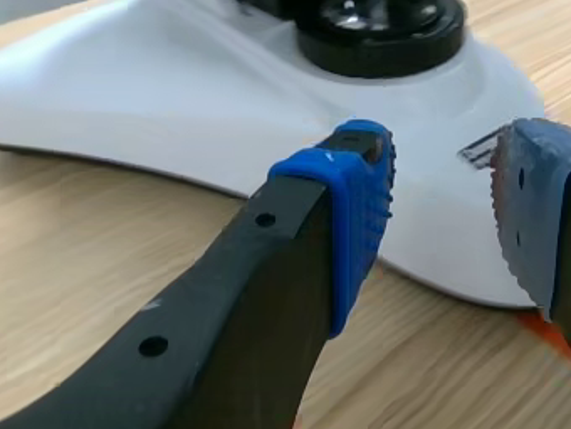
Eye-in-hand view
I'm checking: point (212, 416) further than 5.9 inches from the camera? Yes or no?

no

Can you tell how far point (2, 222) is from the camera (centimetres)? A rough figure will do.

Its depth is about 31 centimetres.

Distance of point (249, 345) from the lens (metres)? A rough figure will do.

Estimated at 0.09 metres.

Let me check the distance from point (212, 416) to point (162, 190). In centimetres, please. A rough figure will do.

Just about 23 centimetres.

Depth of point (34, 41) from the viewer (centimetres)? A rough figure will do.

Point (34, 41) sits about 32 centimetres away.

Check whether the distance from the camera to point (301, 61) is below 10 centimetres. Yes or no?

no

